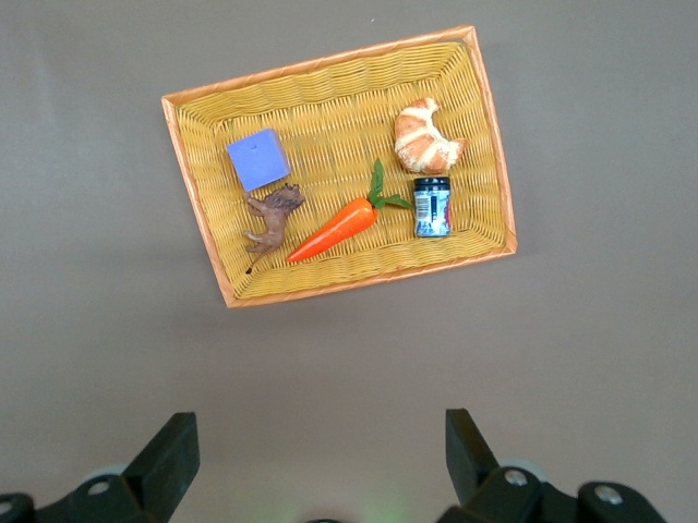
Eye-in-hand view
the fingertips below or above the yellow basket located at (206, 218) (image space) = below
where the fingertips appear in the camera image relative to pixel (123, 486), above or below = above
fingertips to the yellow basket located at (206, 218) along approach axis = 15 inches
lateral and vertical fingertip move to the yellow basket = 7 inches to the left and 3 inches up
